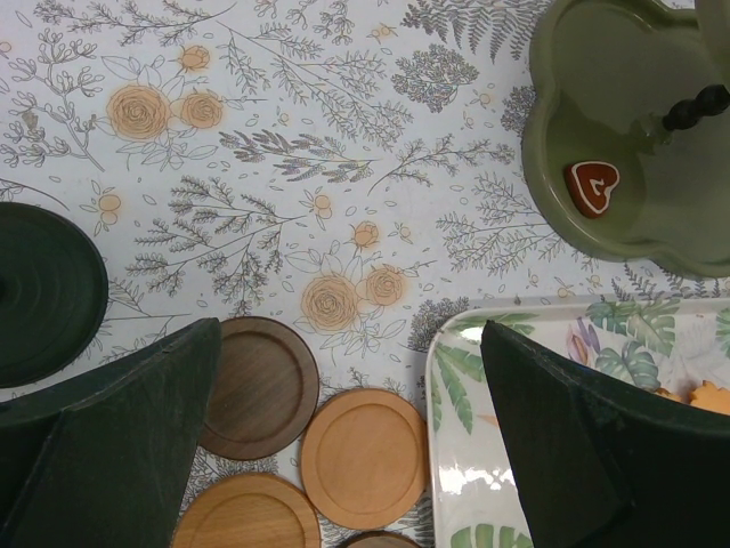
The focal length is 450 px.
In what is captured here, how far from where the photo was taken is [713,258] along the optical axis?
38.2 centimetres

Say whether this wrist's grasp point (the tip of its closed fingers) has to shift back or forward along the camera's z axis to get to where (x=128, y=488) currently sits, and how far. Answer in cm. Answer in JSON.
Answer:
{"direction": "back", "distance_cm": 5.9}

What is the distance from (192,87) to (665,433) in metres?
0.331

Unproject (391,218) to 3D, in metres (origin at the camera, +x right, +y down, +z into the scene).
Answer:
(0.026, -0.043, 0.328)

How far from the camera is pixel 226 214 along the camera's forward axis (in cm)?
30.2

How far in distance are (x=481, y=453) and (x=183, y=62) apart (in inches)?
13.57

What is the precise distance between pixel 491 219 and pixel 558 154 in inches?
3.25

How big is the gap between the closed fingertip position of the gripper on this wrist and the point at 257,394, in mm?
158

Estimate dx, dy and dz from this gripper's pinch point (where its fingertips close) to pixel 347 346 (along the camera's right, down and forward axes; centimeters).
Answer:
(-0.5, 2.9, 15.8)

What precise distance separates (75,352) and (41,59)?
0.192 metres

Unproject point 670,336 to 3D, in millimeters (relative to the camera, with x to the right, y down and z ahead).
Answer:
(256, 47, 361)

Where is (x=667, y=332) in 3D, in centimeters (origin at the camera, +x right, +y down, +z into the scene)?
(25.5, 4.5, 36.1)

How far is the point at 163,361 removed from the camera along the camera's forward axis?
0.106 metres

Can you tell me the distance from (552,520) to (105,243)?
0.284m

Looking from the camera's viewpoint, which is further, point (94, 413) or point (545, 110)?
point (545, 110)

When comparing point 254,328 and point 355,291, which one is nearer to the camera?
point 254,328

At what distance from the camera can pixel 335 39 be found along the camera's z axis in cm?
33.9

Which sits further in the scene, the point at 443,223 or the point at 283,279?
the point at 443,223

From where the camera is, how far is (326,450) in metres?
0.289

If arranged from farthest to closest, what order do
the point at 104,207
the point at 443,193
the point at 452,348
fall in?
the point at 443,193, the point at 452,348, the point at 104,207

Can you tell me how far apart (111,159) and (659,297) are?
0.434 m

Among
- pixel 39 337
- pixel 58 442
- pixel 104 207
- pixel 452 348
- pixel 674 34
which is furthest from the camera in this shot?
pixel 674 34

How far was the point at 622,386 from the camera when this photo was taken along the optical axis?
0.091 metres

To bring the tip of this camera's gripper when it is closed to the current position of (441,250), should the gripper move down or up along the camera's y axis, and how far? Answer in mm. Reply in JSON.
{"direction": "up", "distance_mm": 38}

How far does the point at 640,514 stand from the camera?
69 mm

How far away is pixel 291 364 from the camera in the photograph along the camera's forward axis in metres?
0.291

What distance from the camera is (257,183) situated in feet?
1.015
